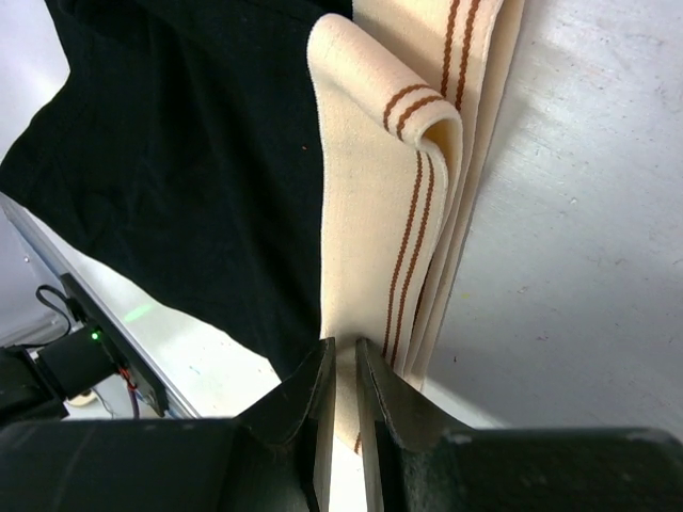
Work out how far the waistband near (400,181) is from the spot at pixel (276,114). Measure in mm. 50 mm
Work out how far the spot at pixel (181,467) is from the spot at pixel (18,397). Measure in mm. 457 mm
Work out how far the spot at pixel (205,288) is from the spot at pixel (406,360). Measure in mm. 115 mm
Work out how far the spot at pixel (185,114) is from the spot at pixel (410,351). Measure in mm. 124 mm
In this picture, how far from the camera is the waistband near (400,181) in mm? 104 mm
